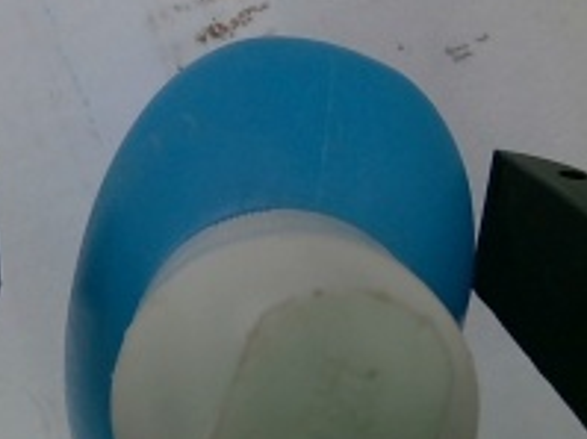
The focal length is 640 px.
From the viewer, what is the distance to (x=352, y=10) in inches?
9.20

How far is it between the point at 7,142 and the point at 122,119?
0.045m

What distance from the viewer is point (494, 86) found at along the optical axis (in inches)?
9.69

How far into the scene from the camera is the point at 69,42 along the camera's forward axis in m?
0.223

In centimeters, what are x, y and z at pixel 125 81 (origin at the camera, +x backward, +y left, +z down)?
(-22.9, 6.2, -5.1)

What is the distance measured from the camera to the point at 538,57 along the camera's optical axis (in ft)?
0.807

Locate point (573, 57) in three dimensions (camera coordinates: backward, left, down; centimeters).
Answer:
(-24.8, -9.9, -5.9)

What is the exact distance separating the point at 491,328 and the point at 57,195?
0.174 metres

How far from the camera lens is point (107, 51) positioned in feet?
0.741

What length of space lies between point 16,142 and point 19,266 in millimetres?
49

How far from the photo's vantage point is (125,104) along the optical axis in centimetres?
23.0

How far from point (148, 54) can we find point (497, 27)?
4.97 inches

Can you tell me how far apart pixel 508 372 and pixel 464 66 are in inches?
4.71

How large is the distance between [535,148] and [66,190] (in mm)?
176

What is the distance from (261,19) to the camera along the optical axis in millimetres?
230

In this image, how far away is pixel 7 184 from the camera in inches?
9.10

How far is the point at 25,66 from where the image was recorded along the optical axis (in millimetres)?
223

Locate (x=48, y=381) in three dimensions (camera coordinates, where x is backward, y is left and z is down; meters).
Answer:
(-0.249, 0.098, 0.065)
